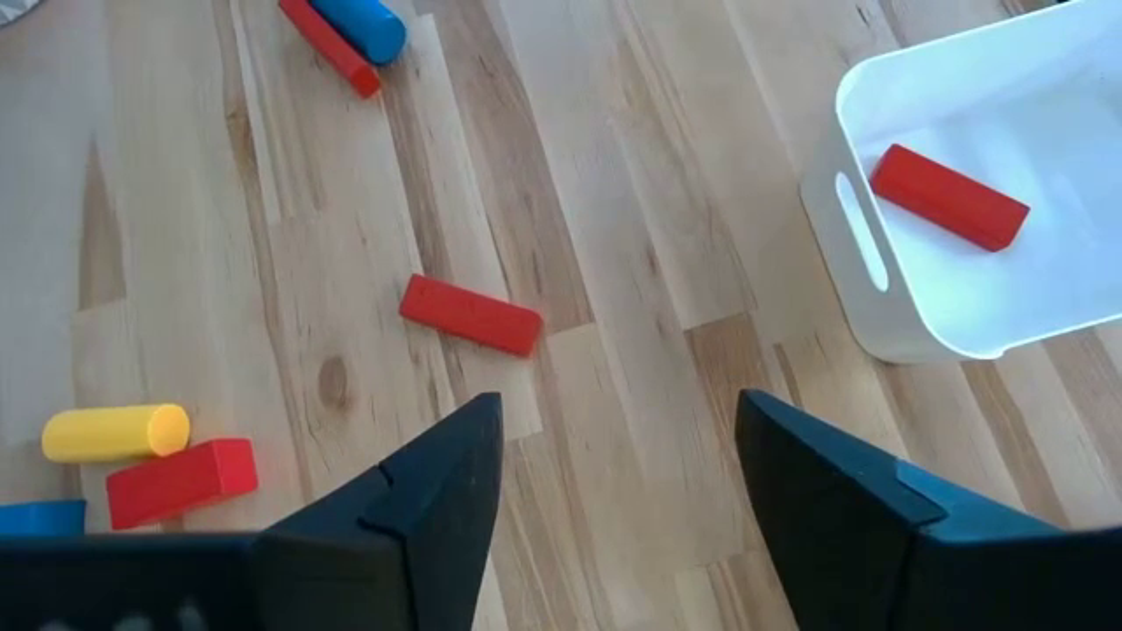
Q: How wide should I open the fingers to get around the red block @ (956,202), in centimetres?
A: 2.8 centimetres
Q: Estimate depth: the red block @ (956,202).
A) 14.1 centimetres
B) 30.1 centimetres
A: B) 30.1 centimetres
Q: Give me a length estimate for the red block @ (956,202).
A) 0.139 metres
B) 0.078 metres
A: B) 0.078 metres
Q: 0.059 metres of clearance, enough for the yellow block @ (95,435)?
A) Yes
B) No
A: A) Yes
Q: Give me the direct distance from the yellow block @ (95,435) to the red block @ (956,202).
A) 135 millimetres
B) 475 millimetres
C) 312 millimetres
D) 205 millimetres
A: B) 475 millimetres
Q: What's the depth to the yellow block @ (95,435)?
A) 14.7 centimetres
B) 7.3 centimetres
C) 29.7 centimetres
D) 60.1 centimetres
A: C) 29.7 centimetres
